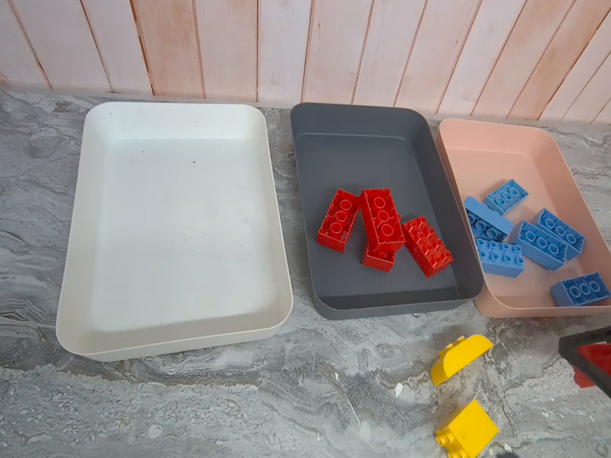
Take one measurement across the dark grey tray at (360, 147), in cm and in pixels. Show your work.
True size ~ 18.6 cm
Edges: (303, 215), (455, 196)
Size in the image = sqrt((455 - 303)**2 + (215 - 196)**2) = 153 px
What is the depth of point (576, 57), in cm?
59.2
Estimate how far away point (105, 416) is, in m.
0.308
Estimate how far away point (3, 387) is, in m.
0.304
